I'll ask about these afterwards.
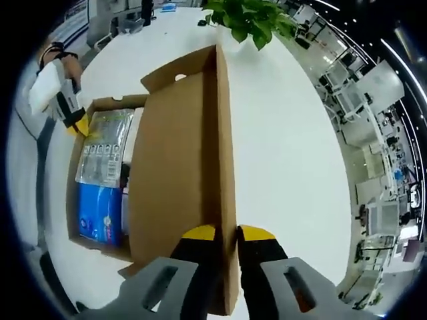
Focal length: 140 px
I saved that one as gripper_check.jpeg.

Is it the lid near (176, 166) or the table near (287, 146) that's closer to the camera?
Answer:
The lid
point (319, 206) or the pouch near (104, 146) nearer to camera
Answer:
The pouch near (104, 146)
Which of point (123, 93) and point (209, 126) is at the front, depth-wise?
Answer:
Point (209, 126)
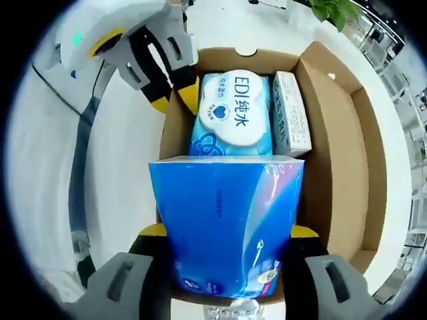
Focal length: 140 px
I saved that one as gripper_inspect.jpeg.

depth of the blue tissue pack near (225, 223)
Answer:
7.2 centimetres
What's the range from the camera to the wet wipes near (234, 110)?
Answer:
14.6 centimetres
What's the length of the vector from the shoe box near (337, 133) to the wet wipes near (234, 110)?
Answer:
12.0 centimetres
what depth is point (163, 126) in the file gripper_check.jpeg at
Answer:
16.9 centimetres
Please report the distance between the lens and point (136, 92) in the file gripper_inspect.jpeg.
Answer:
23.8 centimetres
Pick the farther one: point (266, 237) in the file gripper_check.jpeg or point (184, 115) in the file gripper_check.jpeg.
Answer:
Point (184, 115) in the file gripper_check.jpeg
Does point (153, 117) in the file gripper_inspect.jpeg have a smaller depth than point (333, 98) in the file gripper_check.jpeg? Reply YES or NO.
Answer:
YES
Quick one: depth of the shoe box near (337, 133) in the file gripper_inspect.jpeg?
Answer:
11.4 centimetres
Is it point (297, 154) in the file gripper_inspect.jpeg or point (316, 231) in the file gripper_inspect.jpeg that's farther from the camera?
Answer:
Point (297, 154) in the file gripper_inspect.jpeg
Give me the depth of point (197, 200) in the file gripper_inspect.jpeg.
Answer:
7.5 centimetres
